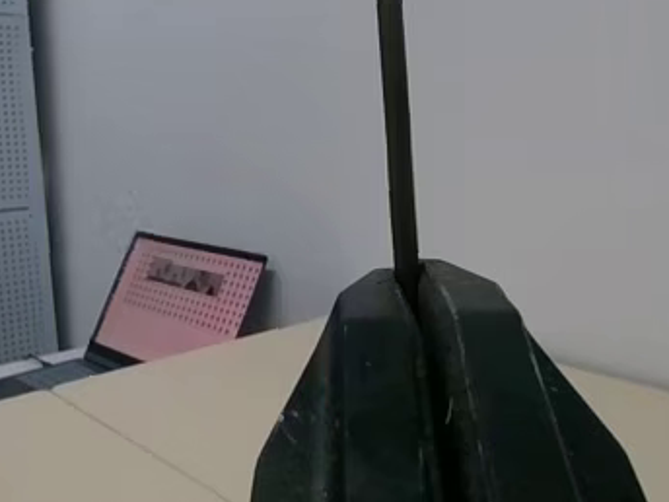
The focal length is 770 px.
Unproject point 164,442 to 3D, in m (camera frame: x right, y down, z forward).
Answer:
(-0.131, 0.147, 0.596)

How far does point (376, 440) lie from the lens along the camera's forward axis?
0.06 metres

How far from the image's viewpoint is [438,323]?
3.21 inches

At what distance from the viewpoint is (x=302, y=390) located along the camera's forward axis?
76mm

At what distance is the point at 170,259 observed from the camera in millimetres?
1199

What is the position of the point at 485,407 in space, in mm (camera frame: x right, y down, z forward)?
(13, 13, 66)

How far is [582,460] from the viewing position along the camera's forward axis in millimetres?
65

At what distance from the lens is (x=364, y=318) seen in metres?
0.08

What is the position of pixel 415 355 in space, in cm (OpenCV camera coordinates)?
(0.8, 1.0, 7.4)

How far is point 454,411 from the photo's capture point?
0.07m

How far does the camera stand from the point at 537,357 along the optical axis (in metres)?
0.07

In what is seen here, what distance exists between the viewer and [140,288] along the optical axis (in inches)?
48.23
